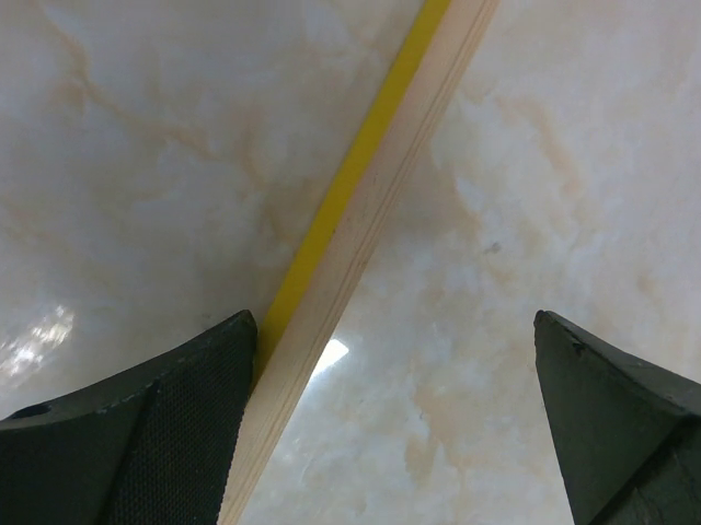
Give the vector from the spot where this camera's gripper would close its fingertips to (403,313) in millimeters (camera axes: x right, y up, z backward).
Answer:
(6, 0, -30)

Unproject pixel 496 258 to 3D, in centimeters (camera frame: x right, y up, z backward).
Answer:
(6.0, 0.2, -19.0)

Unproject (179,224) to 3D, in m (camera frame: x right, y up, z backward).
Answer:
(-0.050, 0.011, -0.143)

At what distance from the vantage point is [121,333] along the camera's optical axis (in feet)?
0.472

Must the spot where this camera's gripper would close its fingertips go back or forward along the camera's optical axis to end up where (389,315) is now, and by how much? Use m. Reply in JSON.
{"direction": "forward", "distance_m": 0.028}

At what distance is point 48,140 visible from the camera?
5.01 inches

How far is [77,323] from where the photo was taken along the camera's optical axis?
13.9 cm

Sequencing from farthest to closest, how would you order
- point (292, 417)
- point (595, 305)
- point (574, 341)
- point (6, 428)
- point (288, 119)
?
point (595, 305) → point (292, 417) → point (288, 119) → point (574, 341) → point (6, 428)

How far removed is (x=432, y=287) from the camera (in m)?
0.181

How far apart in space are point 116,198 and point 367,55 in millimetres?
87

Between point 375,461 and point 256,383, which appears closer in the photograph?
point 256,383

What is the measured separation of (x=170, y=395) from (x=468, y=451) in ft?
0.507

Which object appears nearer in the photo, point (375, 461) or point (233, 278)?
point (233, 278)

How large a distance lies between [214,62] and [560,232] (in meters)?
0.151

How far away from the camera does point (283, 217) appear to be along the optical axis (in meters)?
0.154

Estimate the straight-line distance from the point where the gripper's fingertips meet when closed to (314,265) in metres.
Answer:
0.034

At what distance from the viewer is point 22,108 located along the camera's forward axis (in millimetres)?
124

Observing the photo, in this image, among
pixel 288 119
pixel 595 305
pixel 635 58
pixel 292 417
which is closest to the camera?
pixel 288 119

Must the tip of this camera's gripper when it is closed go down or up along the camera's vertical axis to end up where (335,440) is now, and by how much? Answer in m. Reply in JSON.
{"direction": "down", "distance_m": 0.048}

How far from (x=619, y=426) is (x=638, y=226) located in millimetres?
167

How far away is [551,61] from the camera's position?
0.179 meters

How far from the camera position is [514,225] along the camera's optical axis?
19.0 cm

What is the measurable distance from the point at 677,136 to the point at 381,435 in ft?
0.654

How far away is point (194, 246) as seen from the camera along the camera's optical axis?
0.479 ft

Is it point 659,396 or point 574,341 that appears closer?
point 659,396

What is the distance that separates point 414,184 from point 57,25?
0.110m

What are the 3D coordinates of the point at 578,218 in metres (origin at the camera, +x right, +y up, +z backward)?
(0.102, 0.020, -0.202)
